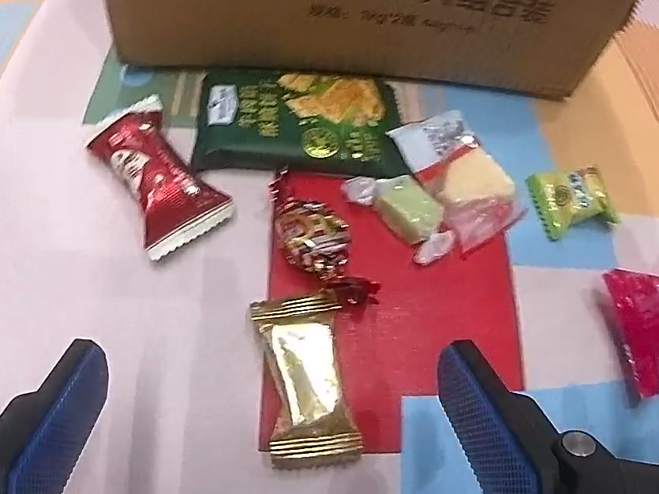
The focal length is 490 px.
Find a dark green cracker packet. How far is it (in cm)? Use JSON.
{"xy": [258, 118], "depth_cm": 18.8}
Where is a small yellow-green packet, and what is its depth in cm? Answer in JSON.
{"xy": [564, 200], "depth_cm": 18.2}
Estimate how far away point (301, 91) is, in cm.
19.6
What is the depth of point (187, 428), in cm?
14.2
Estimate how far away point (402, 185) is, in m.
0.179
